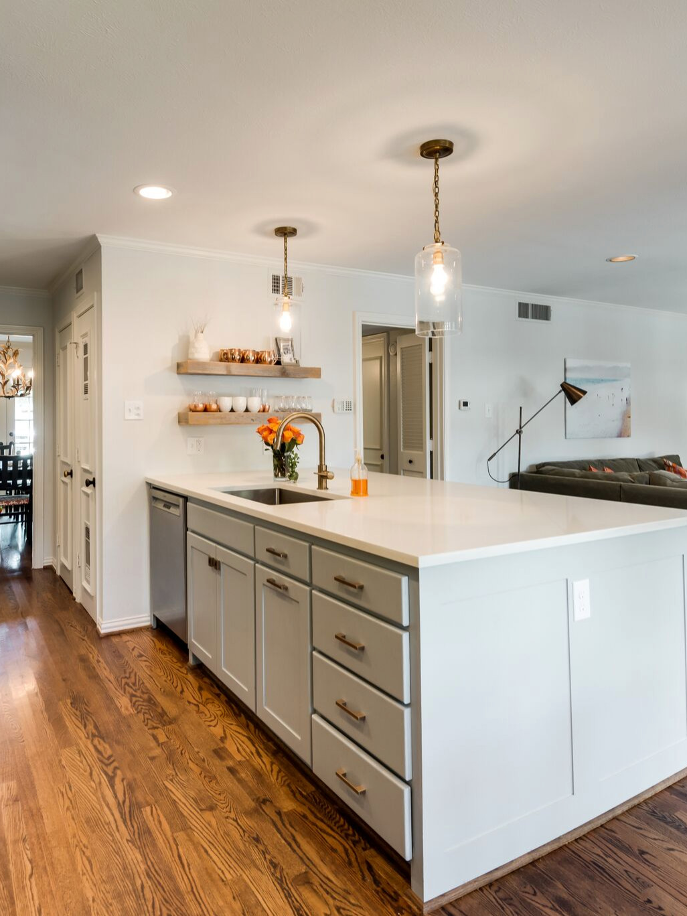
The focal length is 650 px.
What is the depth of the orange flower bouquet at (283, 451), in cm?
354.8
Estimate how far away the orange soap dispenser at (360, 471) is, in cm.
280.1
